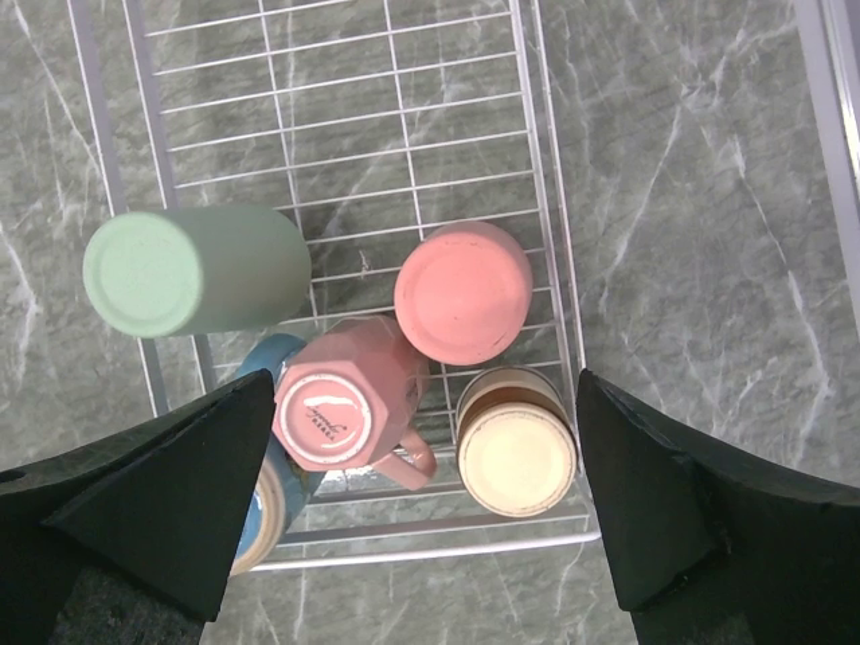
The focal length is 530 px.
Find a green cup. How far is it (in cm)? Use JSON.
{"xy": [207, 269], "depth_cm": 25.0}
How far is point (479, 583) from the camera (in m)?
0.439
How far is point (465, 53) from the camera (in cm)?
39.2
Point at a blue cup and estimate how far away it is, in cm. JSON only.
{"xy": [285, 487], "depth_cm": 27.9}
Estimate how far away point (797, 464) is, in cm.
41.1
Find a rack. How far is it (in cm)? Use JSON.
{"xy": [386, 121], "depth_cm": 40.1}
